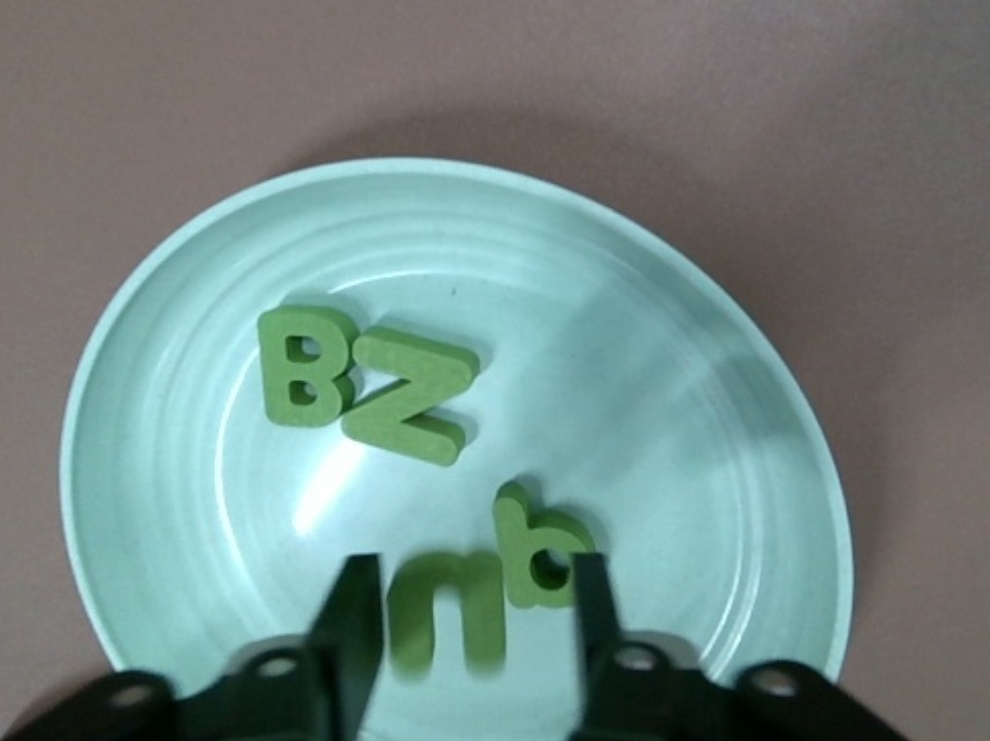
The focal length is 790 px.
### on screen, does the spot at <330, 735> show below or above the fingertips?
below

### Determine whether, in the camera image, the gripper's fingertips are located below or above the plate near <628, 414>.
below

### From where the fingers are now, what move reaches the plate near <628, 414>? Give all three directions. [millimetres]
right 36, up 29, forward 33

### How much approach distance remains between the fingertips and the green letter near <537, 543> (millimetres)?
36

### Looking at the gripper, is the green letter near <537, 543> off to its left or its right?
right

